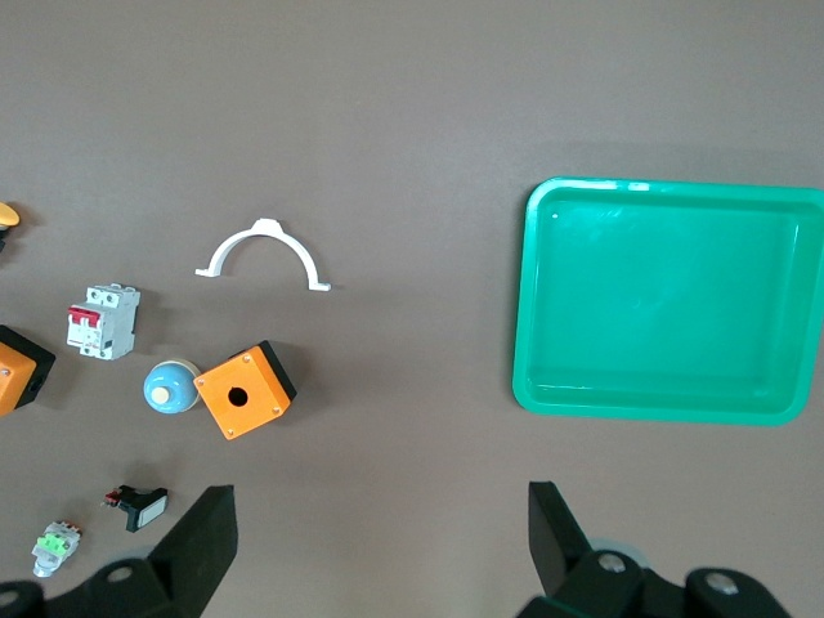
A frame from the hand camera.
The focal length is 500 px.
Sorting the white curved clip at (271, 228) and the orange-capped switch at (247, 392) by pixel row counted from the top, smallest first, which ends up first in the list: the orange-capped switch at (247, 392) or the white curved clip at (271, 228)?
the white curved clip
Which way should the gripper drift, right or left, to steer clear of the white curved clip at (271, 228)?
right
